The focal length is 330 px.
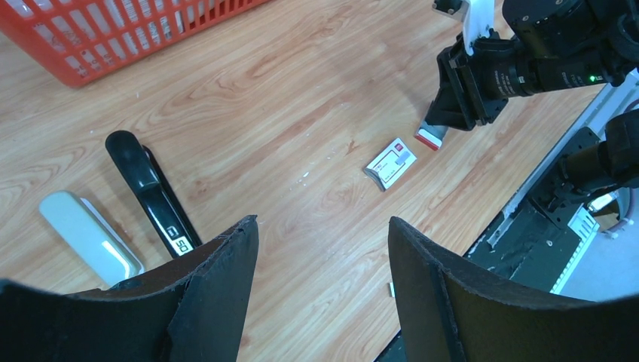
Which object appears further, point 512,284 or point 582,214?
point 582,214

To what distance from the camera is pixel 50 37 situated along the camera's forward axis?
28.5cm

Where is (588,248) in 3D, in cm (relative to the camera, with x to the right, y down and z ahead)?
(38.9, 9.5, 47.7)

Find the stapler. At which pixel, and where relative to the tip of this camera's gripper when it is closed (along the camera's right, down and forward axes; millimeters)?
[147,188], offset (-169, -13, 160)

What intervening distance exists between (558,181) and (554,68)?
266mm

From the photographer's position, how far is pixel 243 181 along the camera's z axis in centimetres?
38.3

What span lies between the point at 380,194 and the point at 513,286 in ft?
1.138

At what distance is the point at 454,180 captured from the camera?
1.499ft

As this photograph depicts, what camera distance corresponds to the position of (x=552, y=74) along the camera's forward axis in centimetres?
29.6

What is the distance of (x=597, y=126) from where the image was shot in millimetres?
562

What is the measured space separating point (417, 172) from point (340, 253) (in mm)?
156

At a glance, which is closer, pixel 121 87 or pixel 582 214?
pixel 121 87

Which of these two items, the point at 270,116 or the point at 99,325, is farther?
the point at 270,116

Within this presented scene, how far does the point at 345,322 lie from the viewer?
14.39 inches

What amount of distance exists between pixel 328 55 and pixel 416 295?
424 mm

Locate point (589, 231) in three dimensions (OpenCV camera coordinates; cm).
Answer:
(39.9, 7.2, 48.6)

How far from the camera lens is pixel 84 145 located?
350 millimetres

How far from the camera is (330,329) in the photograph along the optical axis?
0.359 meters
